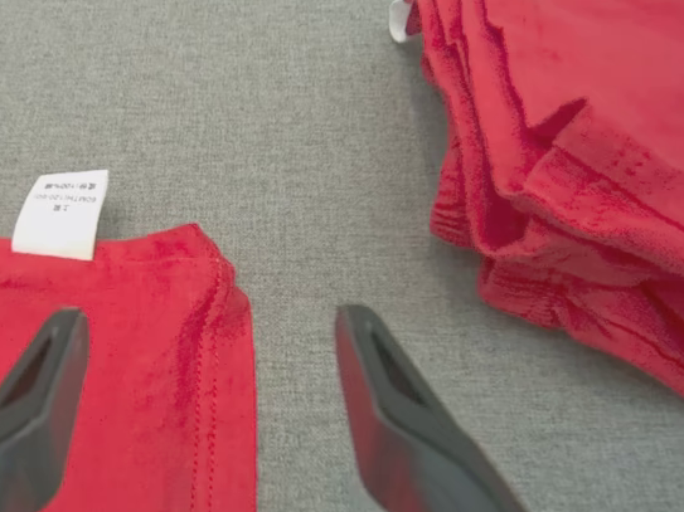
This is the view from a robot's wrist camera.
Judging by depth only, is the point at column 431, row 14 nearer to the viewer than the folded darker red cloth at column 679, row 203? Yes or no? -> no
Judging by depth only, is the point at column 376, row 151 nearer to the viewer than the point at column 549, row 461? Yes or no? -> no
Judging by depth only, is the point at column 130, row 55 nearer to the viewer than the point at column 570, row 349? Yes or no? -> no
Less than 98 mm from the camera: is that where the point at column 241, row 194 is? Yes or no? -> no
